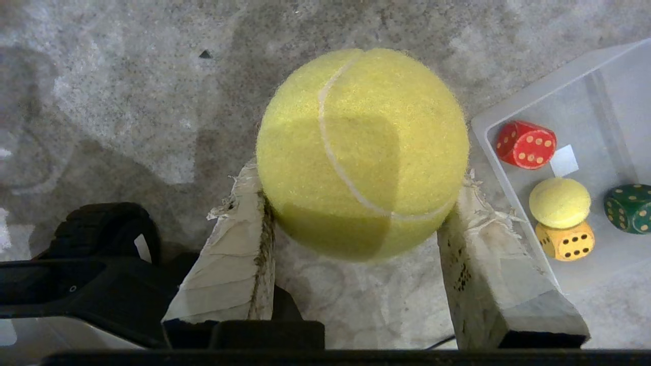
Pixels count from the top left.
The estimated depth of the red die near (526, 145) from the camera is 15.0 in.
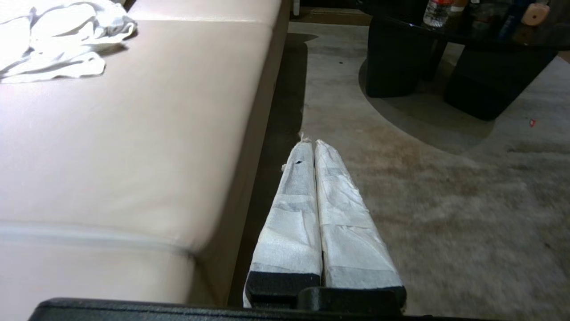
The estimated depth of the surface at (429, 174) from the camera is 39.8 in.
